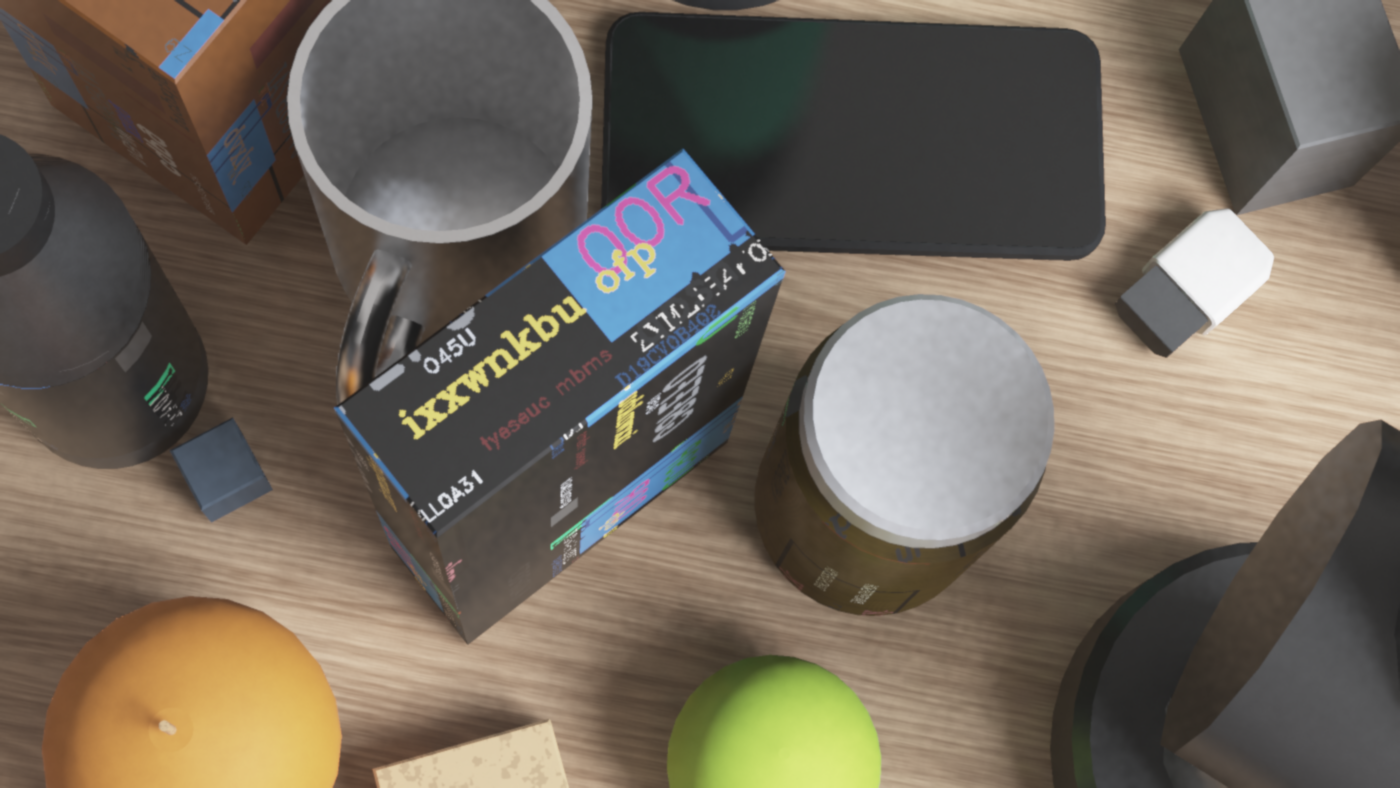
Operator: How far away does the jar near (903, 454) sit from the point where this was shot? Measure in centimetres.
Robot: 52.7 cm.
Operator: Report the depth value at the box near (566, 395). Measure in centimetres.
Robot: 46.8 cm.
Operator: Using depth, how far is the box near (566, 395) from point (977, 427)? Measure in centimetres.
Robot: 11.2 cm.
Operator: Between the plug near (1195, 281) and the block near (221, 470), what's the distance? Measure in centimetres.
Robot: 28.2 cm.
Operator: Checking: how far is the plug near (1195, 281) from my camera right now? Measure in centimetres.
Robot: 64.6 cm.
Operator: Depth of point (1338, 396) from the viewer? Measure in centimetres.
Robot: 65.7 cm.
Operator: Give the depth of the block near (221, 470) relative to the camera. Measure in centimetres.
Robot: 61.1 cm.
Operator: So how far away from us is point (506, 206) in this picture? Measure in centimetres.
Robot: 65.1 cm.
